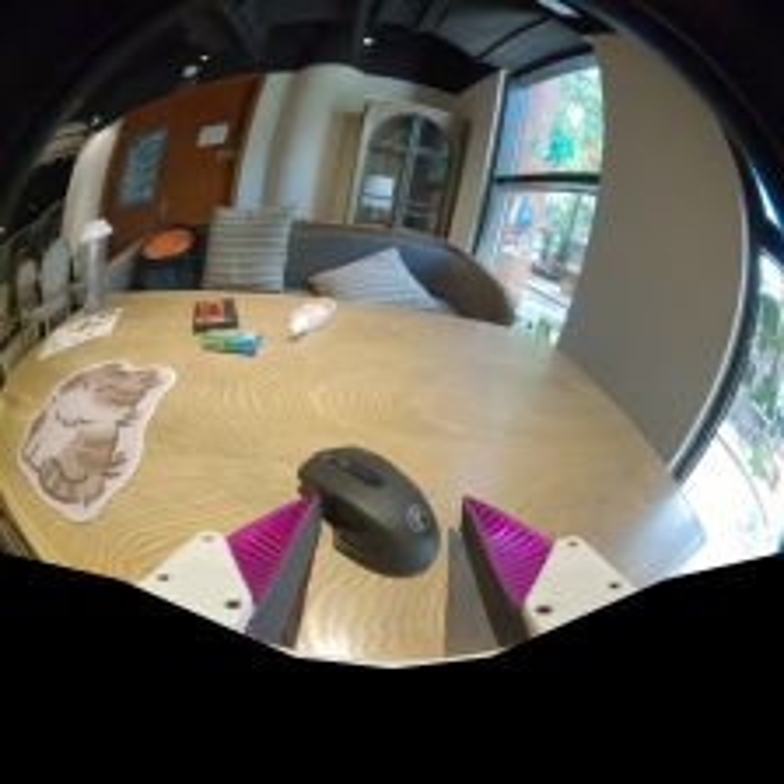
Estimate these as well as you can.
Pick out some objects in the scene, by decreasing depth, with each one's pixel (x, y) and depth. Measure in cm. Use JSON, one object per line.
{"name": "glass door cabinet", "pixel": [407, 162], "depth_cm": 188.1}
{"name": "gray sofa", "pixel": [460, 285], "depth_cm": 137.7}
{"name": "striped pillow", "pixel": [383, 278], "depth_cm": 127.2}
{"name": "striped pillow", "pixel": [246, 250], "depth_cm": 119.8}
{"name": "black orange trash bin", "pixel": [166, 257], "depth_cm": 97.2}
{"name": "white glue bottle", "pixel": [316, 313], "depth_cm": 48.4}
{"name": "black red box", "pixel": [211, 316], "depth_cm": 42.7}
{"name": "blue green small package", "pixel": [225, 341], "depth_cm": 36.6}
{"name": "black computer mouse", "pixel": [379, 519], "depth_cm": 16.5}

